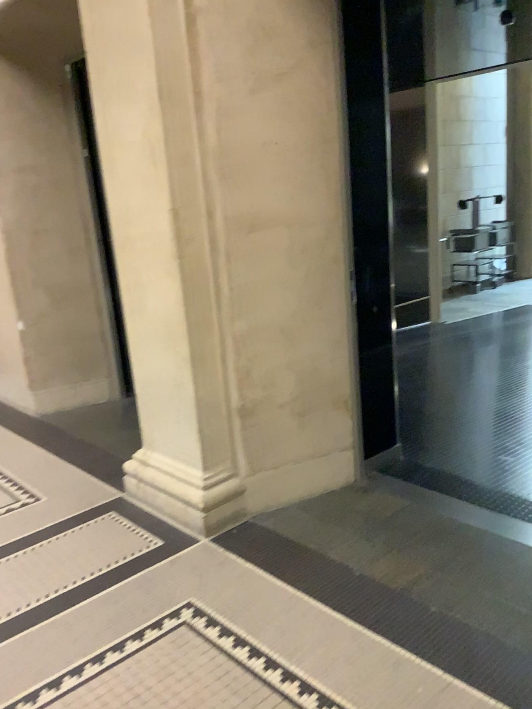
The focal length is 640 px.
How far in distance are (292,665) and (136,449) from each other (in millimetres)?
2107

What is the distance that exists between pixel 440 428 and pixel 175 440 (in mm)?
1552

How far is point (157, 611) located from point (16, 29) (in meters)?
3.69

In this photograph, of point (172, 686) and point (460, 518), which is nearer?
point (172, 686)

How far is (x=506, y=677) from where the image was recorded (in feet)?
6.49

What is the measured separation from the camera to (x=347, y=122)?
298cm

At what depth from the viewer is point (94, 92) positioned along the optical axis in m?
2.99

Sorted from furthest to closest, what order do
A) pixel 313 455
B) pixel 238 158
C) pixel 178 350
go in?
pixel 313 455
pixel 178 350
pixel 238 158

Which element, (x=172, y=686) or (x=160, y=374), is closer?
(x=172, y=686)

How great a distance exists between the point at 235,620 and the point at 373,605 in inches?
20.0

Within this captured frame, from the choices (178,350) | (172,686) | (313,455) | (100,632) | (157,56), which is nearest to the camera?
(172,686)

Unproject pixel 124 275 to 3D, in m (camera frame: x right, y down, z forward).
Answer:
(-0.71, -0.40, 3.23)

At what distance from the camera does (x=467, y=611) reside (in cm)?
229

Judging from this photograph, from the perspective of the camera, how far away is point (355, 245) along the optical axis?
3.11 m

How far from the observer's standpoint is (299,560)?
2688 mm

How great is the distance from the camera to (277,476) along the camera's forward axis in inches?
125

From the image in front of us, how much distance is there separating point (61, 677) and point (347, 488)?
5.42ft

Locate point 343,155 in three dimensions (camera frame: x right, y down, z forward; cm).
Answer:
(36, -93, 299)

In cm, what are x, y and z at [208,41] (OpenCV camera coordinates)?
(-24, -129, 263)

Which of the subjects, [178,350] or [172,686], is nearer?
[172,686]

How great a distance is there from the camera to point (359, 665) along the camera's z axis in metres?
2.07

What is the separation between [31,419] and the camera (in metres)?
4.80

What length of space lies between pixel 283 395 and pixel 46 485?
5.07ft
